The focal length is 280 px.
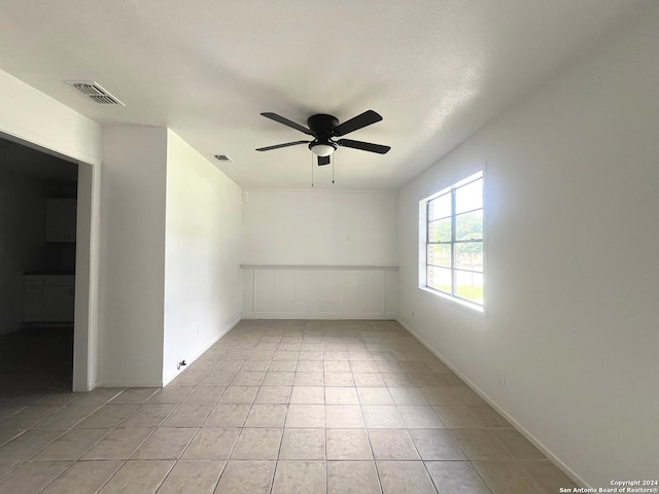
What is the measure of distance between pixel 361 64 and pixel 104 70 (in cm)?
168

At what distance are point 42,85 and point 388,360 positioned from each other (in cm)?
409

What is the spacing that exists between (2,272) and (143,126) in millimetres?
3978

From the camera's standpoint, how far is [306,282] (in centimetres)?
552

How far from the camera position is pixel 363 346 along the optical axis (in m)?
3.98

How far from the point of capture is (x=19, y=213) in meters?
4.55

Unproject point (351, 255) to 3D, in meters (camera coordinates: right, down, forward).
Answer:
(0.45, 0.18, 5.60)

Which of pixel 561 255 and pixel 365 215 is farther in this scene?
pixel 365 215

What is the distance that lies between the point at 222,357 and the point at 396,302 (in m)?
3.39

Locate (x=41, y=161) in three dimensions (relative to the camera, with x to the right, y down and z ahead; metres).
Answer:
(-4.05, -1.21, 3.90)

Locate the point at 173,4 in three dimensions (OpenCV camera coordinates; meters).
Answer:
(-0.74, -1.14, 1.31)

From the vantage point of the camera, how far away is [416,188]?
178 inches

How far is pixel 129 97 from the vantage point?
216 cm

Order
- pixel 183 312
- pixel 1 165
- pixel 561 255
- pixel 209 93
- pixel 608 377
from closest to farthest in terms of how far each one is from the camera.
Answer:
pixel 608 377 → pixel 561 255 → pixel 209 93 → pixel 183 312 → pixel 1 165

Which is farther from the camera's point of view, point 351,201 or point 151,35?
point 351,201

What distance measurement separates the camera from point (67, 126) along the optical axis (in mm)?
2342

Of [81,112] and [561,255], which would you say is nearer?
[561,255]

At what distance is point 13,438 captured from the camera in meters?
1.96

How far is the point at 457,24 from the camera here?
1397 millimetres

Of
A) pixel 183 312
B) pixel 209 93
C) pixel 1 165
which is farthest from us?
pixel 1 165

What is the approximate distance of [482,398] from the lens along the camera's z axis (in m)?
2.55

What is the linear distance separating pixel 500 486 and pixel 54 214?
23.5ft

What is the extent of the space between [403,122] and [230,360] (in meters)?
3.28
